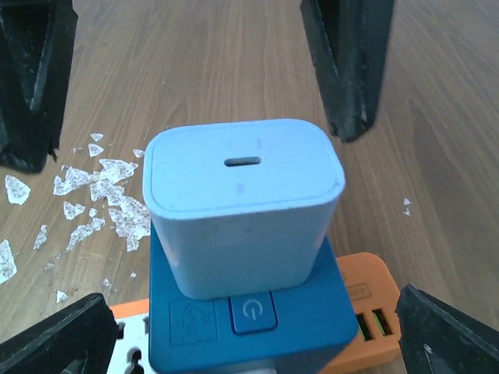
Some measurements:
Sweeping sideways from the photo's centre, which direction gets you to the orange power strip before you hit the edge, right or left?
right

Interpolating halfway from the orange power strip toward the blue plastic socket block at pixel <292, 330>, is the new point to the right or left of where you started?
left

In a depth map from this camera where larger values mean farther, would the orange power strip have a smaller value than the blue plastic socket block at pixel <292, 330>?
no

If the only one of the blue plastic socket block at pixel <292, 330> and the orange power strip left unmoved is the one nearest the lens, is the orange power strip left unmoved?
no

